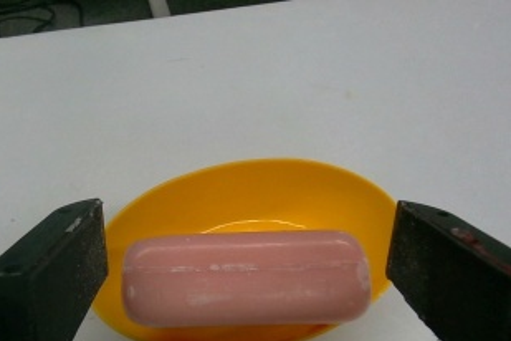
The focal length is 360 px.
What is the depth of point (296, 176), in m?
0.162
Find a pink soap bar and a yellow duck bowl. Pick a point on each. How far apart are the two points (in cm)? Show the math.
Pink soap bar: at (255, 277), depth ≈ 10.7 cm
Yellow duck bowl: at (268, 194), depth ≈ 16.7 cm
Offset across the image ≈ 2.9 cm
Depth offset = 16.7 - 10.7 = 6.0 cm
Straight-line distance = √(offset across the image² + depth offset²) = √(2.9² + 6.0²) = 6.7 cm
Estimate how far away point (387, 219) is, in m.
0.150
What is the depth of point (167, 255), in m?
0.110
